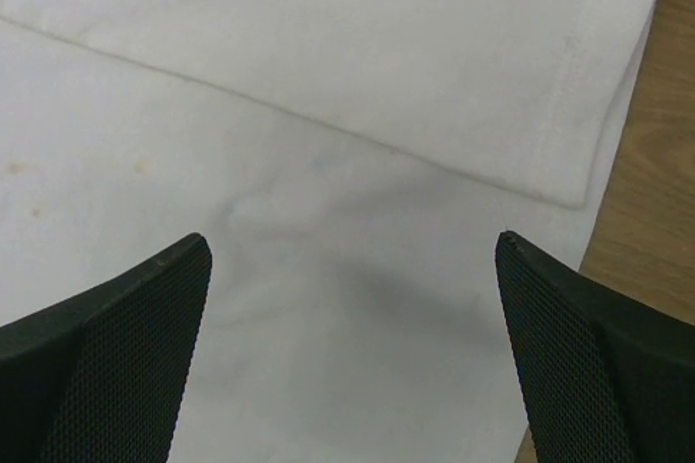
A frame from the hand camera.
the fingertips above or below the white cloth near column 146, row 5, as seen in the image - below
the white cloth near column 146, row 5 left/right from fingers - 3.1 inches to the left
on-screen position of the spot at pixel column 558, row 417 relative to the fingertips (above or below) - below
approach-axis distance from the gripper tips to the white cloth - 4.1 inches
